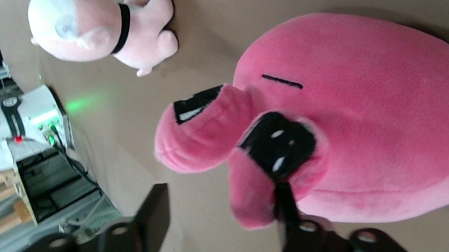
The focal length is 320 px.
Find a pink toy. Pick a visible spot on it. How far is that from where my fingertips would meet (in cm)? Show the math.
Where the fingertips would meet: at (221, 197), depth: about 16.4 cm
Pink toy: at (358, 109), depth: about 19.0 cm
Forward = object depth - fingertip depth = 19.0 - 16.4 = 2.6 cm
Right of the fingertips: about 8.0 cm
Down from the fingertips: about -4.3 cm
Straight-line distance = sqrt(forward^2 + right^2 + down^2) = sqrt(2.6^2 + 8.0^2 + (-4.3)^2) = 9.4 cm
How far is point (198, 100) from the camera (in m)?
0.200
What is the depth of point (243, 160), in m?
0.166
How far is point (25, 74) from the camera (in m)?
1.295
